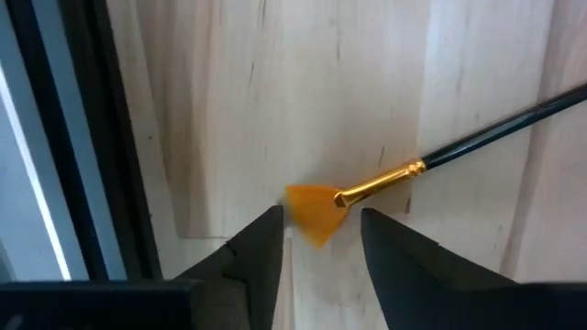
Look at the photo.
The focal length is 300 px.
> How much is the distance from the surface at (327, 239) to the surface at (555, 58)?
~9.3 centimeters
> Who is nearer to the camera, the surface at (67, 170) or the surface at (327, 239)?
The surface at (67, 170) is closer.
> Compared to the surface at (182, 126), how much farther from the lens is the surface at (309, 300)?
It's 2.2 centimeters deeper.
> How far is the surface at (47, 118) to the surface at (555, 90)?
Roughly 15.1 centimeters in a straight line.
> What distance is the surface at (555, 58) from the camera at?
Close to 9.0 centimeters.
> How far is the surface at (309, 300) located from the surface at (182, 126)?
They're about 8.4 centimeters apart.
